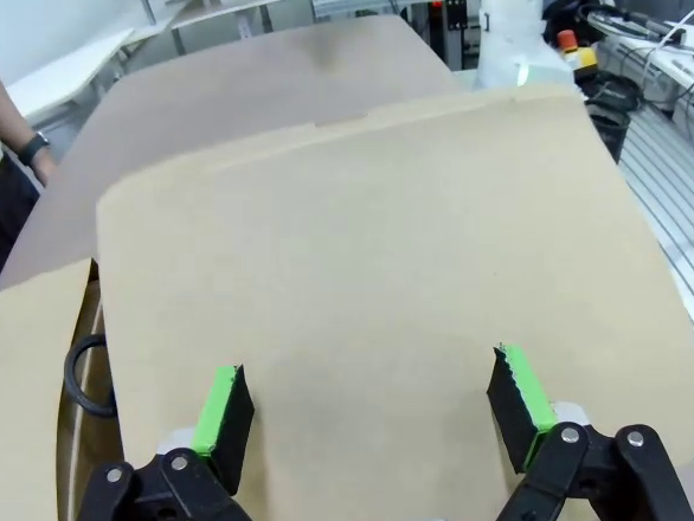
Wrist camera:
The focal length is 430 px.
[request] depth from camera for the spot at pixel <132, 396>
(Unit: m) Return JSON.
[reply] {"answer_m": 0.139}
[request] At what distance from the camera does the spot at pixel <60, 325> appear? (Unit: m) Return JSON.
[reply] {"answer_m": 0.192}
[request] Which sits in front relative to the camera, the spot at pixel <502, 257> or the spot at pixel <271, 457>? Return JSON.
[reply] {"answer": "spot at pixel <271, 457>"}
[request] Camera-wise, the spot at pixel <123, 174> or the spot at pixel <60, 243>, which is closer? Return JSON.
[reply] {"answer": "spot at pixel <60, 243>"}
[request] For this image, determine the depth of the spot at pixel <347, 490>. (Unit: m) Return JSON.
[reply] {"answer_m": 0.120}
